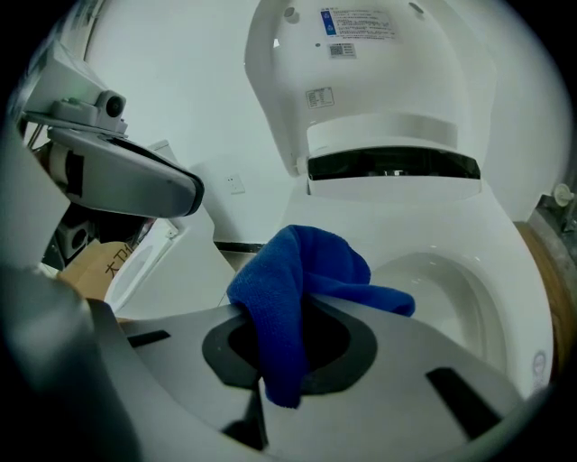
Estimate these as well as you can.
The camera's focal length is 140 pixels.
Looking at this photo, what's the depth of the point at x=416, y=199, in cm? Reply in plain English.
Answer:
About 14.6 centimeters from the camera.
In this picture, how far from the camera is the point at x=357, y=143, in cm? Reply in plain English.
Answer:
Roughly 19.1 centimeters from the viewpoint.
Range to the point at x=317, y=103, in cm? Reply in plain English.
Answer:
Estimated at 19.5 centimeters.
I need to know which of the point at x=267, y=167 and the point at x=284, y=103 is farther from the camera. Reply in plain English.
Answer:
the point at x=267, y=167
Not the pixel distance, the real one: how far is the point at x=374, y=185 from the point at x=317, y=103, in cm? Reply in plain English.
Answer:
Roughly 18.4 centimeters.
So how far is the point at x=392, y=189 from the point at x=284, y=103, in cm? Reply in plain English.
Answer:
They're about 24.2 centimeters apart.
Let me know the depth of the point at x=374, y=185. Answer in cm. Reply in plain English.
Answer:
I'd estimate 16.3 centimeters.
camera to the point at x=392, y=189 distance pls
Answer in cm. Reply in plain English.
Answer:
Its depth is about 15.5 centimeters.
